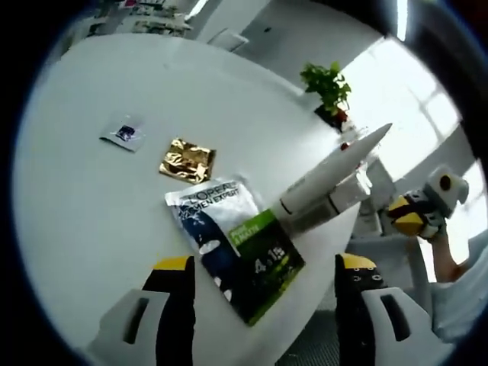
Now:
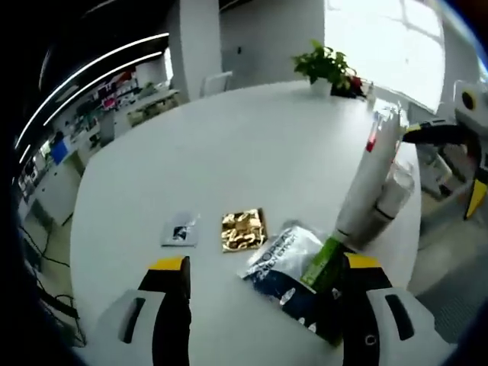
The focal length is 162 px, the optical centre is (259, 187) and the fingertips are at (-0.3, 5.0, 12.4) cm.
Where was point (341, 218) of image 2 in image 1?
[291, 192]
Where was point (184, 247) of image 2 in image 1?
[122, 149]
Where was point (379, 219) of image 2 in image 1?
[326, 209]
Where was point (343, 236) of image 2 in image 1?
[283, 212]
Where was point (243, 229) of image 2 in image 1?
[188, 159]
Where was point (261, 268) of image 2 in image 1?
[192, 204]
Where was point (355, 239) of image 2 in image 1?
[291, 222]
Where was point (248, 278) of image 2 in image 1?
[174, 208]
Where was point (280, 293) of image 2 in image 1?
[202, 240]
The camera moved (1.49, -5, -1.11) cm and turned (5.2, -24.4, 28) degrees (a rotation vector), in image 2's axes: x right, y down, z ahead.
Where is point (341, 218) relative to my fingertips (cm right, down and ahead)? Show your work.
In image 1: (291, 192)
Lens distortion: too large to triangulate
Depth ≈ 16.5 cm
Right of the camera ≈ 9.4 cm
Down from the camera ≈ 3.5 cm
From the fingertips = (right, down, depth) - fingertips = (9.4, 3.5, 16.5) - (-0.3, 5.0, 12.4) = (9.7, -1.5, 4.1) cm
Is that point where the fingertips would close? no
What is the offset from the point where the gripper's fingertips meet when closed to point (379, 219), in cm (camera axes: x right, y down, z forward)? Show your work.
In image 1: (326, 209)
Lens distortion: too large to triangulate
Depth ≈ 13.5 cm
Right of the camera ≈ 12.7 cm
Down from the camera ≈ 3.4 cm
From the fingertips = (right, down, depth) - fingertips = (12.7, 3.4, 13.5) - (-0.3, 5.0, 12.4) = (13.0, -1.6, 1.1) cm
Is that point where the fingertips would close? no
